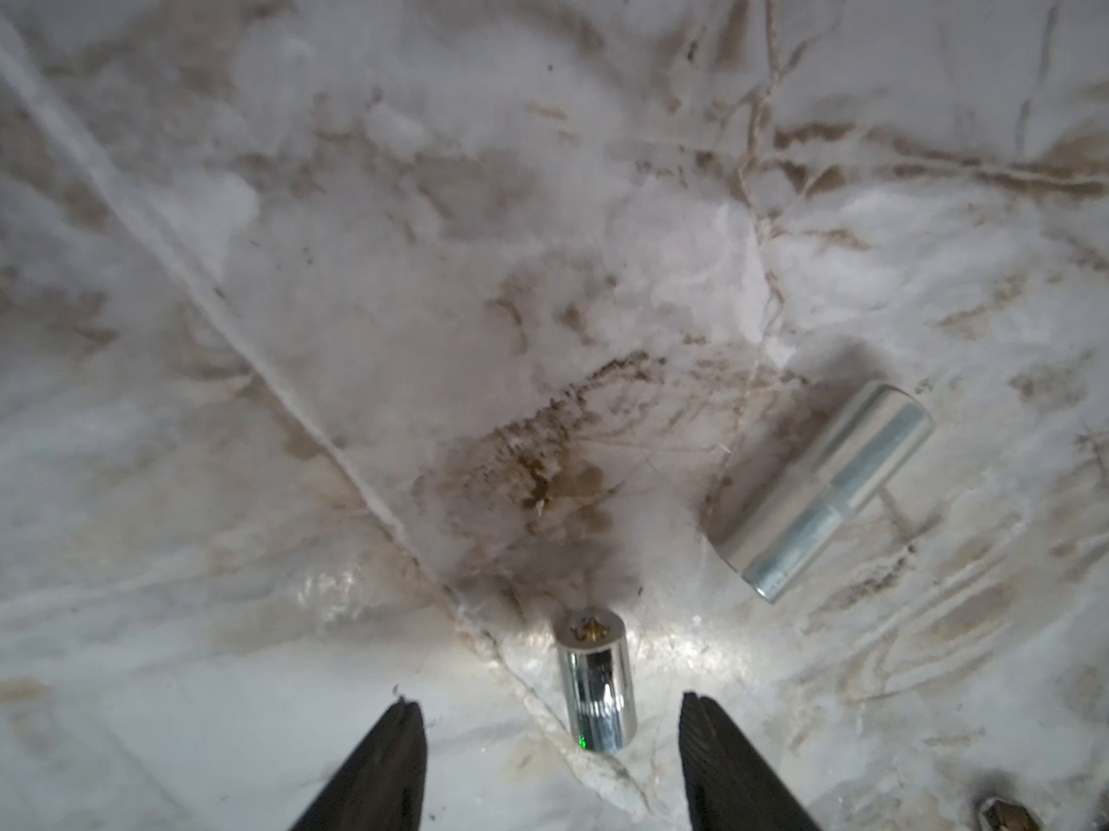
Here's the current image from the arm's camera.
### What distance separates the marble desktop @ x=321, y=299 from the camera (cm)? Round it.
That's 10 centimetres.

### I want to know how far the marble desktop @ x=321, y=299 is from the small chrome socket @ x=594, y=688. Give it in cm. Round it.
Close to 9 centimetres.

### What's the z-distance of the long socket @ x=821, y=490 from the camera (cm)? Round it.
Looks like 10 centimetres.

